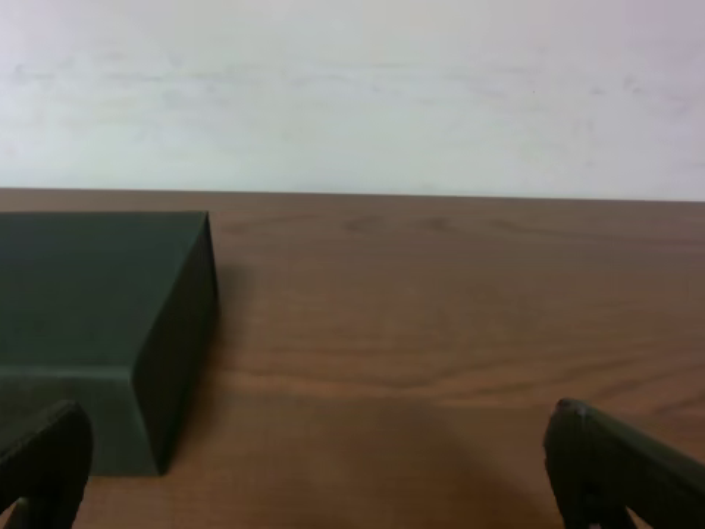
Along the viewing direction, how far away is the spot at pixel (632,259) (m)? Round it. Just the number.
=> 0.49
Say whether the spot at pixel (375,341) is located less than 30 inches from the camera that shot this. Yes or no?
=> Yes
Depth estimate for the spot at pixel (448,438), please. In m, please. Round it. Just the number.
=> 0.30
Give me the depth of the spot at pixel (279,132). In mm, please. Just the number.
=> 582
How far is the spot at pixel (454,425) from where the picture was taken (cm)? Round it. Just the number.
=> 31
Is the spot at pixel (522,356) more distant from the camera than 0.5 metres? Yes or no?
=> No
